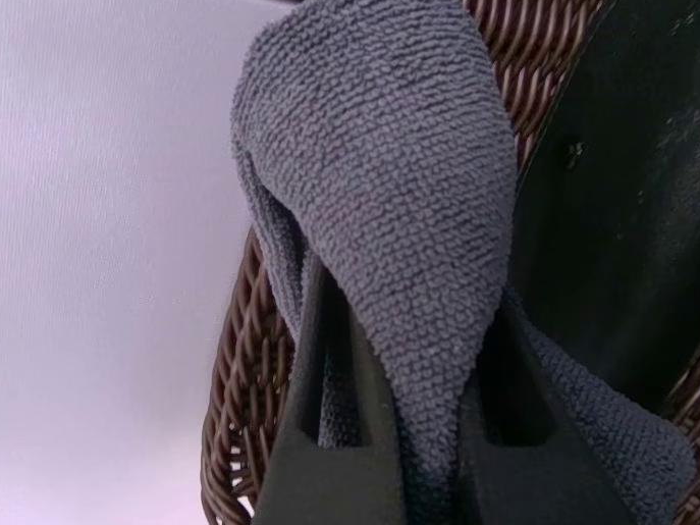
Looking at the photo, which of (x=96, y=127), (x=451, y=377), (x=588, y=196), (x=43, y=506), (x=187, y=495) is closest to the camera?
(x=451, y=377)

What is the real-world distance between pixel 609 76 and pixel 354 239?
13.2 cm

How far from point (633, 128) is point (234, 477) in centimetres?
17.6

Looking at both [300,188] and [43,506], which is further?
[43,506]

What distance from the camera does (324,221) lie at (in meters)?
0.094

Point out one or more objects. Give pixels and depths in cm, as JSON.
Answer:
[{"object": "cloth", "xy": [393, 203], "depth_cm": 9.0}]

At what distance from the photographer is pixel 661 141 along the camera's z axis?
180mm

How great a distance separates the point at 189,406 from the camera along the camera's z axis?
0.245 m

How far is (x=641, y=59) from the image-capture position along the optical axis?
182 mm

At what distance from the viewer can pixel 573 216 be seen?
199mm

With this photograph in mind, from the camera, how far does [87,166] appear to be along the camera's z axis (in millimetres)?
174

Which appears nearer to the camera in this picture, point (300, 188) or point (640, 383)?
point (300, 188)

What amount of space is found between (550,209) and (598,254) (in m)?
0.020

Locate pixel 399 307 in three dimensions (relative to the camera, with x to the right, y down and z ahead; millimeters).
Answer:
(7, 6, 90)

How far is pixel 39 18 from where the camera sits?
5.90 inches

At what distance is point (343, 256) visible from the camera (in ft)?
0.305

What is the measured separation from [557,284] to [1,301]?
0.164 meters

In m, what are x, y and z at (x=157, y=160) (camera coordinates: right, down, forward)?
(-0.054, -0.028, 0.184)
